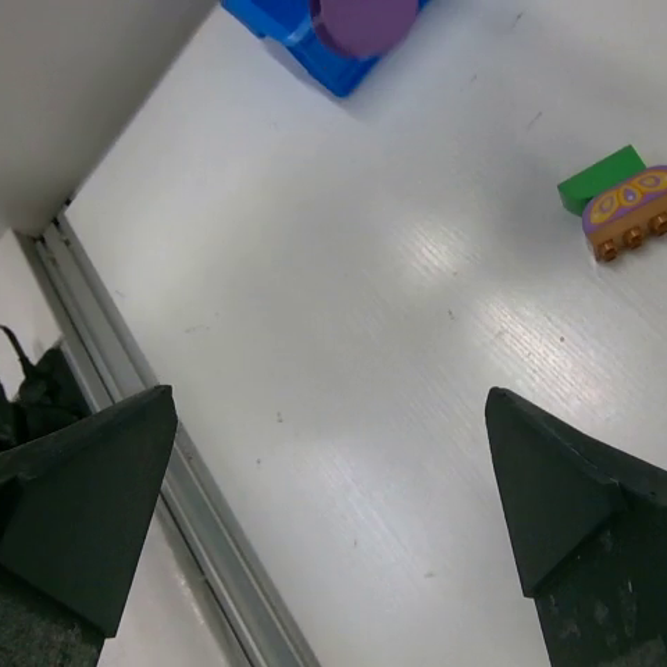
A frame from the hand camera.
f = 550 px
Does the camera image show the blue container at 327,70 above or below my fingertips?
Above
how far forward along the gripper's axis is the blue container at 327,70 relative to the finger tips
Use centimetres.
36.2 cm
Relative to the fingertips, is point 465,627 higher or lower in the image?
Lower
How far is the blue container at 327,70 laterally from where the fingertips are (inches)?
Left by 0.6 in
